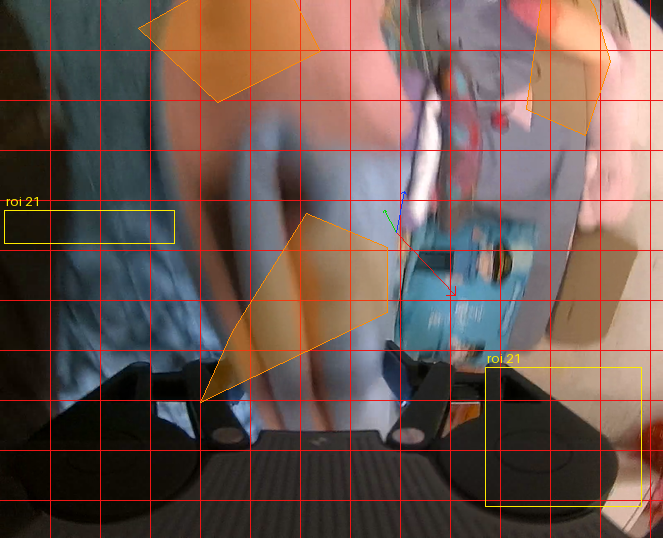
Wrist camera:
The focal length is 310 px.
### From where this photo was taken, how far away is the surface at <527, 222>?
About 65.9 cm.

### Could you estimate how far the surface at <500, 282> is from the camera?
Looks like 66.0 cm.

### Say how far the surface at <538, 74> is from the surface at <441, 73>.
They're about 41.1 cm apart.

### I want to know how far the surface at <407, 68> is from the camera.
The surface at <407, 68> sits about 43.2 cm away.

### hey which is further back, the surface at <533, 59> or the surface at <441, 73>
The surface at <533, 59>, I'd say.

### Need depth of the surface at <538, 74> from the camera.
Around 50.1 cm.

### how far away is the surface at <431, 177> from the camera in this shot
44.5 cm, roughly.

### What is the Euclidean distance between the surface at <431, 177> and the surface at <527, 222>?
About 41.5 cm.

